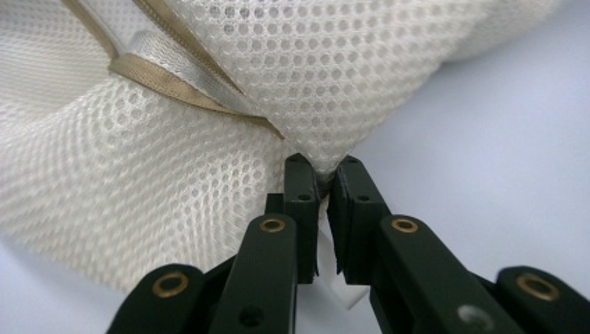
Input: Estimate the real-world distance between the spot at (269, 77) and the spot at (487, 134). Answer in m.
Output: approx. 0.146 metres
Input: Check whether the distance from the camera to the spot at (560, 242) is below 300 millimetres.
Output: yes
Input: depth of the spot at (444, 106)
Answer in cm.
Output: approx. 18.0 centimetres
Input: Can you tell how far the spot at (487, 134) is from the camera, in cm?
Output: approx. 17.5 centimetres
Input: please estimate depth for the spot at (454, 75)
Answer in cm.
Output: approx. 18.7 centimetres
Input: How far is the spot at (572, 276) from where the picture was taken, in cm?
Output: approx. 15.3 centimetres
